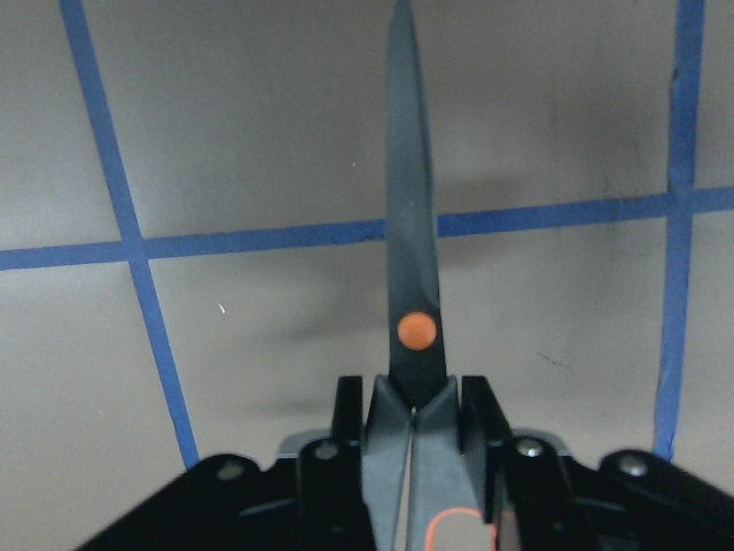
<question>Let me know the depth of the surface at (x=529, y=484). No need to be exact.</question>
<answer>96 mm from the camera.</answer>
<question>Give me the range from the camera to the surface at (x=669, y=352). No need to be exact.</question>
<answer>It's about 236 mm away.</answer>
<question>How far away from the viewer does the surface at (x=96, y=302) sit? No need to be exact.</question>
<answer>255 mm or so.</answer>
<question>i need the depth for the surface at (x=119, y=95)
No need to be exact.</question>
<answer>227 mm.</answer>
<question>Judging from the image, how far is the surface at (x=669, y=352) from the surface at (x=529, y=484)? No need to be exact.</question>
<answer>Straight line: 175 mm.</answer>
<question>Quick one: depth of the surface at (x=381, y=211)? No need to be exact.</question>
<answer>Roughly 230 mm from the viewpoint.</answer>
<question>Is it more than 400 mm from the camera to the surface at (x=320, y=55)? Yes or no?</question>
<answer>no</answer>
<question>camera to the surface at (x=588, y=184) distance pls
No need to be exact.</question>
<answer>Roughly 220 mm.</answer>
